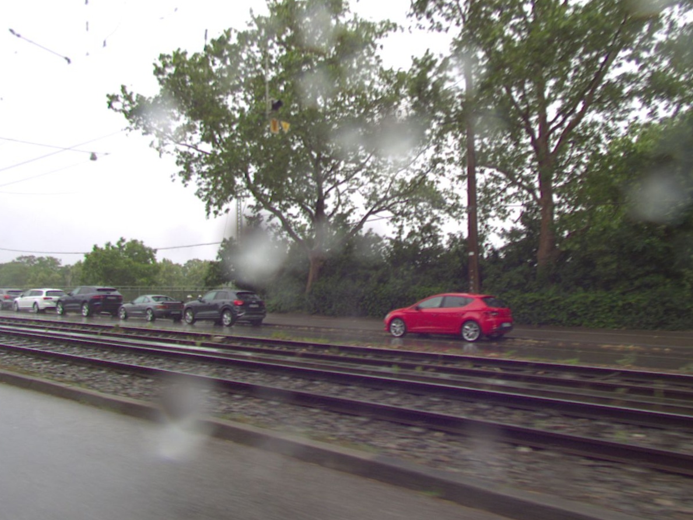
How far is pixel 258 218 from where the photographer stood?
3028 cm

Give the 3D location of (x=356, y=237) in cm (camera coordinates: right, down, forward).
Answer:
(55, -123, 3336)

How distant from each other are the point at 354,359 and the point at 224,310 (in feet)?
45.9

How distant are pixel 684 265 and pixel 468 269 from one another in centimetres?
854

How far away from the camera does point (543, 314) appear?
21871 mm

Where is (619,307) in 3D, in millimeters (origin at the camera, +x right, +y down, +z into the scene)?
(9440, 1617, 20047)

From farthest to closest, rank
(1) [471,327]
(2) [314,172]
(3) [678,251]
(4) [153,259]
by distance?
(4) [153,259] → (2) [314,172] → (3) [678,251] → (1) [471,327]

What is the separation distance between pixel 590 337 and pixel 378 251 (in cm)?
1420

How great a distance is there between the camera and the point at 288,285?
31.5m

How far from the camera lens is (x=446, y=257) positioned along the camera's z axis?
28.3 meters

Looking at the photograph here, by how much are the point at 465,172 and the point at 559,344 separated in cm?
1384

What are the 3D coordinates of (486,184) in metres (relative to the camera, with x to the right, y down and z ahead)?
(6.65, -3.49, 27.66)

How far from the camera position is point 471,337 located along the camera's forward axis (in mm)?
17180

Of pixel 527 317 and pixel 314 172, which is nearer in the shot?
pixel 527 317

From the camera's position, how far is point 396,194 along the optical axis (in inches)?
1239

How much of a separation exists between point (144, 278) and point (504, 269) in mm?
37743

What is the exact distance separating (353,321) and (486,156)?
30.5 feet

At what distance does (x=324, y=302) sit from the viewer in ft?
95.9

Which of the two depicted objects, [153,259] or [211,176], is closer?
[211,176]

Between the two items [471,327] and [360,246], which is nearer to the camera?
[471,327]

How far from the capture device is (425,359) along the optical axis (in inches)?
436

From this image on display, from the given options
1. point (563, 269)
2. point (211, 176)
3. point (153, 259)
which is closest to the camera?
point (563, 269)

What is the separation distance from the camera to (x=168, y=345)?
44.9 ft
